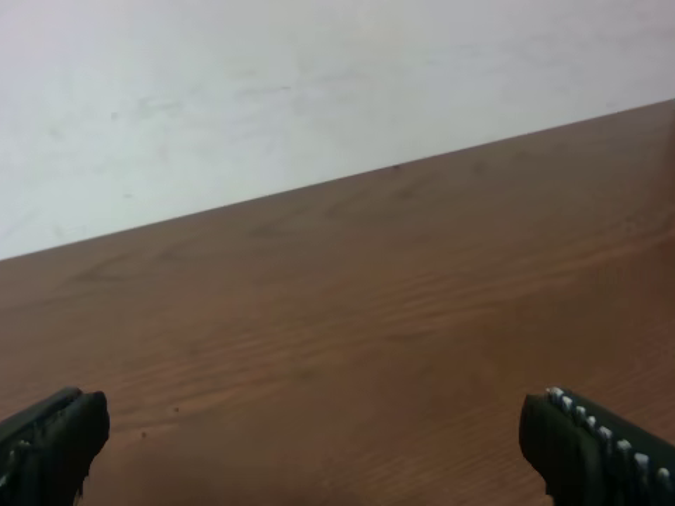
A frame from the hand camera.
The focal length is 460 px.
From the camera, how far is the spot at pixel x=300, y=290 in cm?
=> About 43.3 cm.
Roughly how much farther back than the spot at pixel x=381, y=259 is the spot at pixel x=111, y=228 in cm?
=> About 8.8 cm.
Work out how far the spot at pixel x=92, y=267 is from the camera's viewpoint. Give it in cm.
=> About 49.4 cm.
distance camera the spot at pixel x=404, y=363
Give it in cm.
=> About 34.3 cm.
How far apart, point to point, are the spot at pixel x=418, y=193 and the spot at pixel x=111, y=228 in cm?
=> About 39.4 cm.
what depth is the spot at pixel x=418, y=193 at
Give it in cm.
=> About 60.4 cm.
